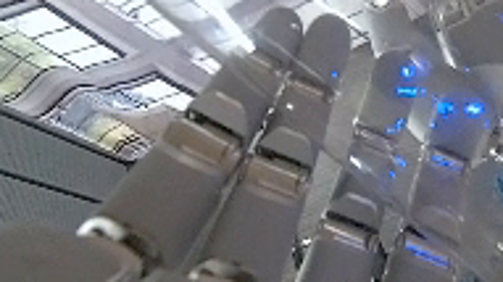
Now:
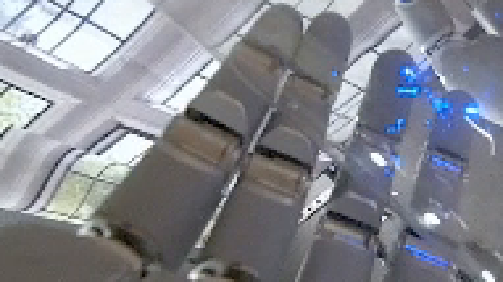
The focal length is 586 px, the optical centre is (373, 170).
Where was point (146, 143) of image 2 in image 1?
[60, 23]
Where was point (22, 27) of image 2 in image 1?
out of view
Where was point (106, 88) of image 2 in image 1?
out of view
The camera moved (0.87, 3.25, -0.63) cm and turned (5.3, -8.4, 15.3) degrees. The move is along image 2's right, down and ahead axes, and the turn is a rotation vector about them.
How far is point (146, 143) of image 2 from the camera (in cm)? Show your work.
Match in image 1: (60, 23)
Lens distortion: small, but non-square pixels can throw off triangulation
Depth by eye ≈ 89.2 cm
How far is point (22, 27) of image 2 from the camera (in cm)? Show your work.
Match in image 1: out of view, so can't triangulate
Depth by eye ≈ 66.6 cm
